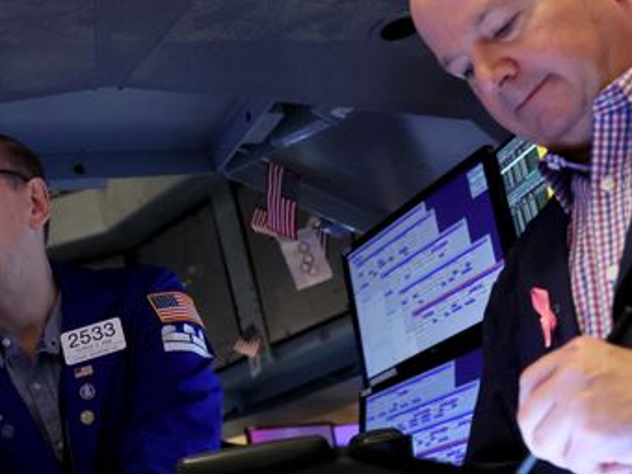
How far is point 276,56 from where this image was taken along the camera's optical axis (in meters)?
3.33

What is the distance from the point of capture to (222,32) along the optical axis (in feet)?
10.2

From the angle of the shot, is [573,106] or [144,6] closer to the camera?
[573,106]

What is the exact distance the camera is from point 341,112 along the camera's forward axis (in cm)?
425

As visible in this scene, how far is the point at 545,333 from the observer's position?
1631 millimetres

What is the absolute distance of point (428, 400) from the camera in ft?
11.1

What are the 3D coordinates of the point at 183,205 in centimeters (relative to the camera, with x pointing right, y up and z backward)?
(-83, 20, -721)

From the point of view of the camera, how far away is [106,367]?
7.99 feet

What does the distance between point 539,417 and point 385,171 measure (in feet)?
11.4

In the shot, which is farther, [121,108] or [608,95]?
[121,108]

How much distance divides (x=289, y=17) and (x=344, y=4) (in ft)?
0.49

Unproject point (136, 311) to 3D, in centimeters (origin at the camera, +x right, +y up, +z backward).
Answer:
(-39, -16, -253)

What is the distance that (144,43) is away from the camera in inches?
122

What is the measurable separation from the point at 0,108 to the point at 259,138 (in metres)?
1.06

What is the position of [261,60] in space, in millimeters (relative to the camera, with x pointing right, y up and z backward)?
(-158, 502, -3326)

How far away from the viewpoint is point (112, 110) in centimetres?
486

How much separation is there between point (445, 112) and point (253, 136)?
3.44 feet

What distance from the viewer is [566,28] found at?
168 cm

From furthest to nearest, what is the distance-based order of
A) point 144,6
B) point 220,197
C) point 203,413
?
point 220,197 → point 144,6 → point 203,413

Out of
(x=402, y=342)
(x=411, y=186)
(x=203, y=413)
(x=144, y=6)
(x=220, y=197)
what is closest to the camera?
(x=203, y=413)

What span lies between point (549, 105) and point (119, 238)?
238 inches

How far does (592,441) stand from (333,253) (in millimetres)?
5485

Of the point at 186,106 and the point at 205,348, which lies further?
the point at 186,106
